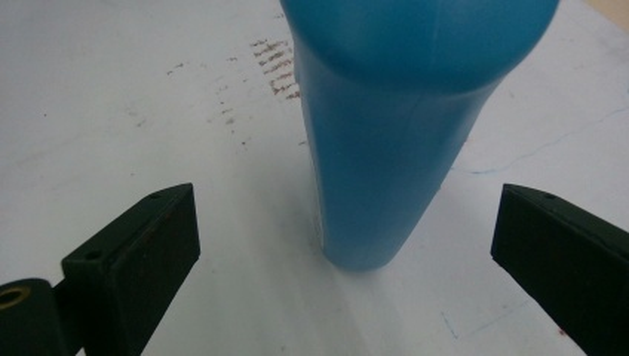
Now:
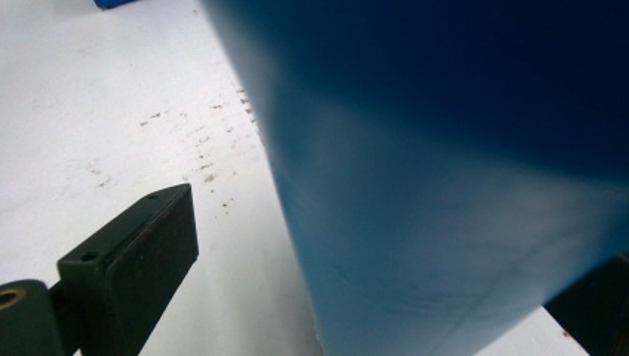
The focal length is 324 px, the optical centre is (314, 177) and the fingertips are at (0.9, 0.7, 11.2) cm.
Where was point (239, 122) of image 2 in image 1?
[253, 73]
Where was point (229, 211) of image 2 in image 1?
[247, 148]
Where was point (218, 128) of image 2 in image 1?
[235, 78]
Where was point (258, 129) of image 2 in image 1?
[271, 81]
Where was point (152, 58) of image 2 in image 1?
[170, 10]
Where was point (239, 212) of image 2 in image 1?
[257, 150]
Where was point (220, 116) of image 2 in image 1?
[236, 67]
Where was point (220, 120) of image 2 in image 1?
[236, 71]
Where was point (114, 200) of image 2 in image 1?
[152, 138]
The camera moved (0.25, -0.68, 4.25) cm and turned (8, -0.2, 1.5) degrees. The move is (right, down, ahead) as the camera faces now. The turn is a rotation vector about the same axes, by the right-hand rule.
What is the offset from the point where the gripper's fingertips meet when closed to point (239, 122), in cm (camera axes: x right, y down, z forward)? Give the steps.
Same point in image 1: (253, 73)
Lens distortion: small
Without the rotation = (253, 73) rotated by (-8, 0.2, -1.5) degrees = (254, 123)
Disparity in x = 254 − 239 = 15 px
Pixels from centre = 254 − 314 = -60 px
Depth = (focal length × move right − pixels from centre × move ahead) ÷ disparity = (324 × 0.25 − (-60) × 4.25) ÷ 15 = (81 − (-255)) ÷ 15 = 336 ÷ 15 = 22.4 cm
Right of the camera = (x − centre x) × depth ÷ focal length = (239 − 314) × 22.4 ÷ 324 = -5.2 cm
Down from the camera = (y − centre y) × depth ÷ focal length = (122 − 177) × 22.4 ÷ 324 = -3.8 cm
Offset = (right, down, depth) − fingertips = (-5.2, -3.8, 22.4) − (0.9, 0.7, 11.2) = (-6.1, -4.5, 11.2) cm
Would closing now pinch that exact spot? no
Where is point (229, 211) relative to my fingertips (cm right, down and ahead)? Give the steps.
Same point in image 1: (247, 148)
Lens distortion: small
Without the rotation = (247, 148) rotated by (-8, 0.2, -1.5) degrees = (248, 195)
Disparity in x = 248 − 229 = 19 px
Pixels from centre = 248 − 314 = -66 px
Depth = (focal length × move right − pixels from centre × move ahead) ÷ disparity = (324 × 0.25 − (-66) × 4.25) ÷ 19 = (81 − (-280.5)) ÷ 19 = 361.5 ÷ 19 = 19.0 cm
Right of the camera = (x − centre x) × depth ÷ focal length = (229 − 314) × 19.0 ÷ 324 = -5.0 cm
Down from the camera = (y − centre y) × depth ÷ focal length = (211 − 177) × 19.0 ÷ 324 = 2.0 cm
Offset = (right, down, depth) − fingertips = (-5.0, 2.0, 19.0) − (0.9, 0.7, 11.2) = (-5.9, 1.3, 7.8) cm
Would closing now pinch that exact spot? no
